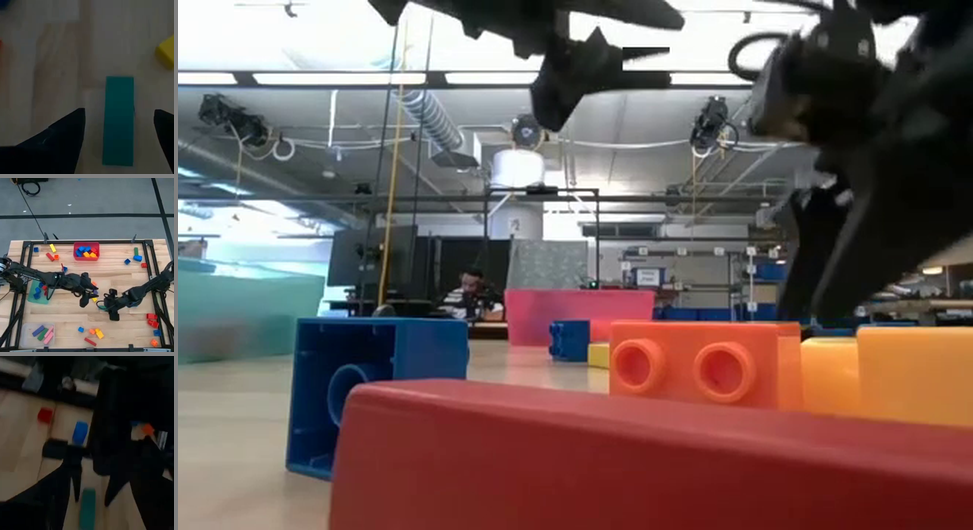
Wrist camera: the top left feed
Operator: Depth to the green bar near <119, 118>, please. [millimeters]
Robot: Approx. 120 millimeters.
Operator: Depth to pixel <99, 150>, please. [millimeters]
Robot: Approx. 135 millimeters.
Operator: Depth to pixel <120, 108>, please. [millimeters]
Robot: Approx. 122 millimeters.
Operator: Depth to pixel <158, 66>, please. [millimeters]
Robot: Approx. 145 millimeters.
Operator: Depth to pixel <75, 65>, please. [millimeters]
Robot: Approx. 162 millimeters.
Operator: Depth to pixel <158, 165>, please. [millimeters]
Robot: Approx. 122 millimeters.
